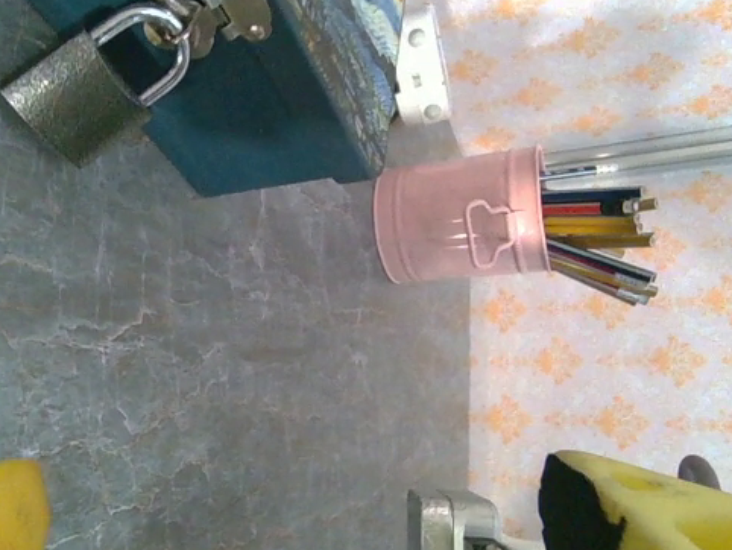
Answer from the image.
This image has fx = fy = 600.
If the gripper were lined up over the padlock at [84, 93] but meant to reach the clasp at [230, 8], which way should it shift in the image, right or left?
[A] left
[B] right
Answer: B
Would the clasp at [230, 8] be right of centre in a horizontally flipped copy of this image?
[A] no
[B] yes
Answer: B
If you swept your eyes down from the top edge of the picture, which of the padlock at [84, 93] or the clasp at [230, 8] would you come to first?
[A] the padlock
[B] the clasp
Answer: B
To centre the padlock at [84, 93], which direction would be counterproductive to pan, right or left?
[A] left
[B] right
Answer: B
